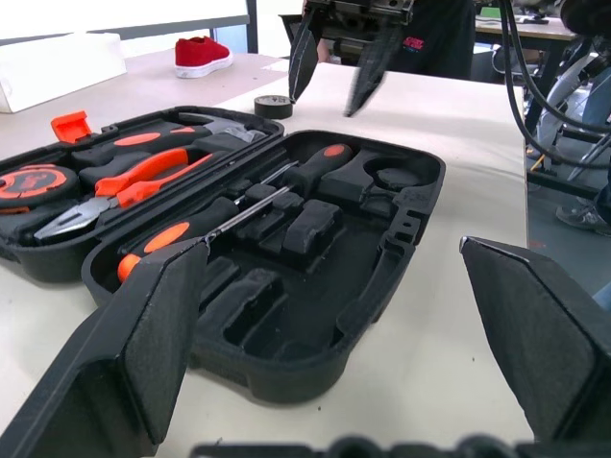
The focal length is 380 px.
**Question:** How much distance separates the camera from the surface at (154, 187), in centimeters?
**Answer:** 24.9 cm

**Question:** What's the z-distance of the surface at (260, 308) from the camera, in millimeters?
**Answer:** 175 mm

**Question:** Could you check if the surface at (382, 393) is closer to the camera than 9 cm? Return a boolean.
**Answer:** false

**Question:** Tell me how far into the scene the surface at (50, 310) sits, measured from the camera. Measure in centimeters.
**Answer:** 19.0 cm

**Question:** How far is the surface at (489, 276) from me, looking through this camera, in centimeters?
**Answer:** 8.9 cm

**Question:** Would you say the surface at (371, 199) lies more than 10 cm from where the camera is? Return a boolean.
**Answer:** true

